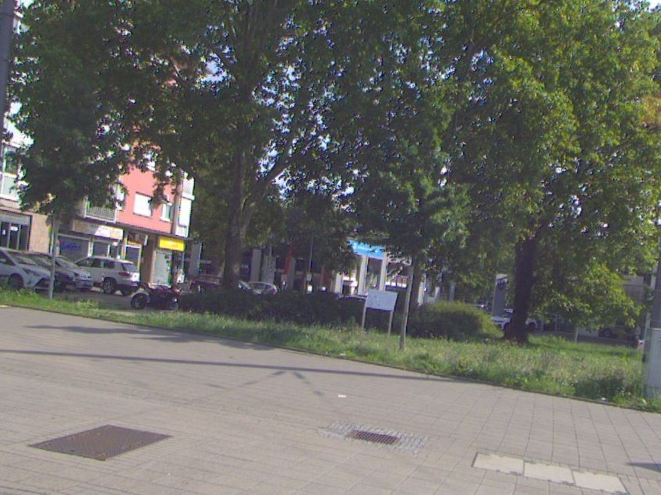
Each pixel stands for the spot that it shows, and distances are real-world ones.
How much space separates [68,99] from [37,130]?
1109mm

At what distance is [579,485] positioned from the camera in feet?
24.2

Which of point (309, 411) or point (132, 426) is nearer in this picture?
point (132, 426)

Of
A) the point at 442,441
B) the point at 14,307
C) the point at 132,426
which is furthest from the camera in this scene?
the point at 14,307

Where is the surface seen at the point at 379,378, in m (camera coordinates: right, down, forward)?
(0.88, 2.27, 13.56)

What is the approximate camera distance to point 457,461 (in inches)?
308

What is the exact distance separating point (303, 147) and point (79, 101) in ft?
35.1

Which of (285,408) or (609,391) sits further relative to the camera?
(609,391)

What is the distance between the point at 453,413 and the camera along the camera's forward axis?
10.9 meters

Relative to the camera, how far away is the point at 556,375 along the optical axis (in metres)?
15.7

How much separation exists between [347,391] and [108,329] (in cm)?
638

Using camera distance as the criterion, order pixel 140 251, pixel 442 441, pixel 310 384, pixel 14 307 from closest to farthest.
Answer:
pixel 442 441 → pixel 310 384 → pixel 14 307 → pixel 140 251

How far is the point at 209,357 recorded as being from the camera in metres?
13.5

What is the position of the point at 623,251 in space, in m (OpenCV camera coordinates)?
(12.17, 0.17, 31.51)

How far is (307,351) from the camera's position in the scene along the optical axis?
15425 mm

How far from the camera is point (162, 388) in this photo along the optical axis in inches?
398

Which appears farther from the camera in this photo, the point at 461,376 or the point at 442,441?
the point at 461,376

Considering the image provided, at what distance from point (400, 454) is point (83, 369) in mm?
5188

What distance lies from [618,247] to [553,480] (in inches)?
1032

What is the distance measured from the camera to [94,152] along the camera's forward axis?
66.0 ft

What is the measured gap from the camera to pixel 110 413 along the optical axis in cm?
813

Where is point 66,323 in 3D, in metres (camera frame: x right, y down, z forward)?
(-5.44, 1.54, 16.13)

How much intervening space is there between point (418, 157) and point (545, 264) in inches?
850
